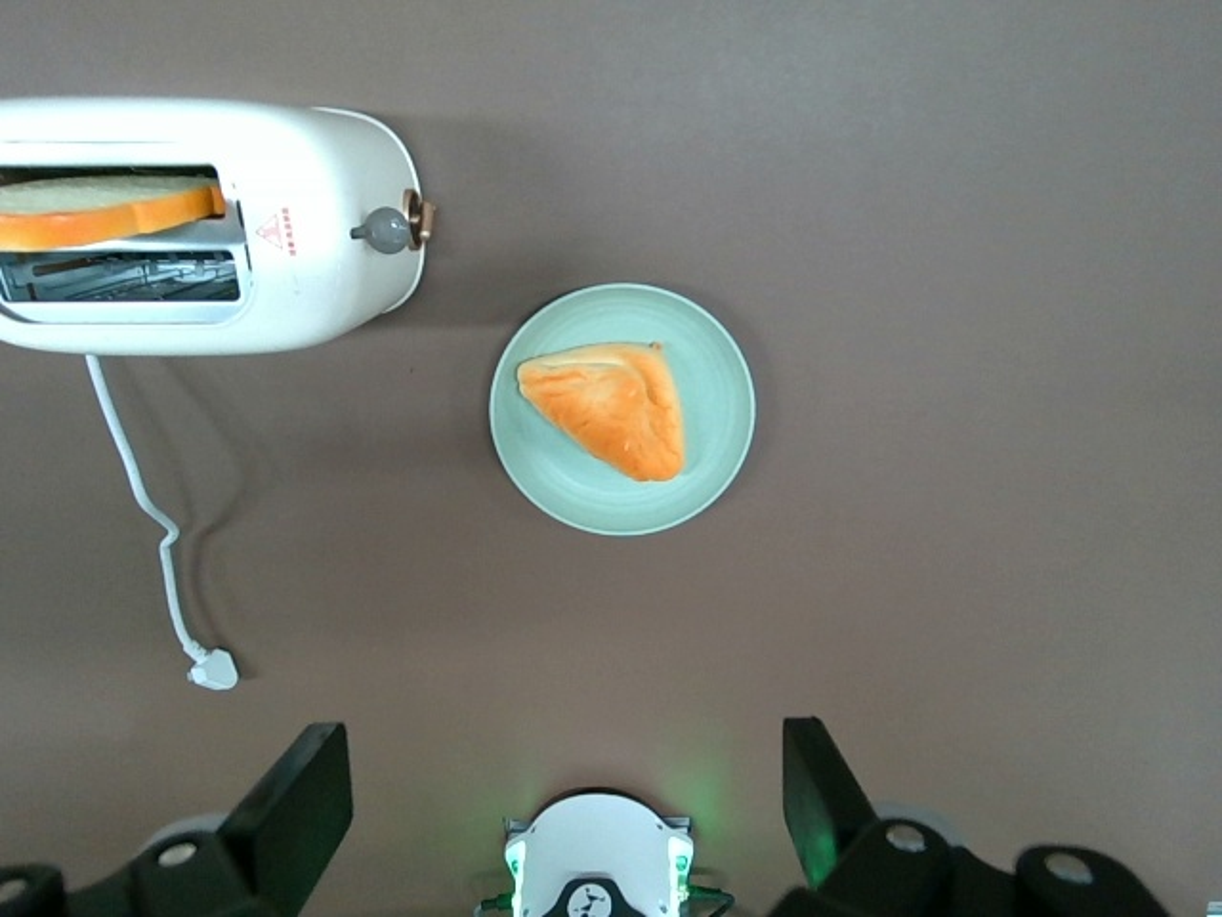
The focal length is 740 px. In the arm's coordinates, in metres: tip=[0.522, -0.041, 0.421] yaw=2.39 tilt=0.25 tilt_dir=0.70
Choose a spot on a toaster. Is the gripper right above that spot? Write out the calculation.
Toaster: pixel (312, 253)
Spot straight below the gripper: (622, 322)
Error right in the picture ≈ -0.154 m
Error up in the picture ≈ 0.070 m
Picture right, in the arm's axes = (cos(yaw), sin(yaw)) = (cos(2.39), sin(2.39)) = (-0.731, 0.683)
Picture up, in the arm's axes = (-sin(yaw), cos(yaw)) = (-0.683, -0.731)
Move = error right · picture right + error up · picture up = -0.154 · (-0.731, 0.683) + 0.070 · (-0.683, -0.731) = (0.065, -0.156) m
Goal = tip + move = (0.522, -0.041) + (0.065, -0.156) = (0.587, -0.197) m
Distance to move = √(0.065² + (-0.156)²) = 0.169 m
Lined up (within 0.02 m)? 0.169 ≥ 0.02, so no
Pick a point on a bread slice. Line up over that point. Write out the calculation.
Bread slice: pixel (608, 392)
Spot straight below the gripper: (622, 322)
Error right in the picture ≈ -0.010 m
Error up in the picture ≈ -0.042 m
Picture right, in the arm's axes = (cos(yaw), sin(yaw)) = (cos(2.39), sin(2.39)) = (-0.731, 0.683)
Picture up, in the arm's axes = (-sin(yaw), cos(yaw)) = (-0.683, -0.731)
Move = error right · picture right + error up · picture up = -0.010 · (-0.731, 0.683) + (-0.042) · (-0.683, -0.731) = (0.036, 0.024) m
Goal = tip + move = (0.522, -0.041) + (0.036, 0.024) = (0.558, -0.017) m
Distance to move = √(0.036² + 0.024²) = 0.043 m
Lined up before the move (within 0.02 m)? 0.043 ≥ 0.02, so no
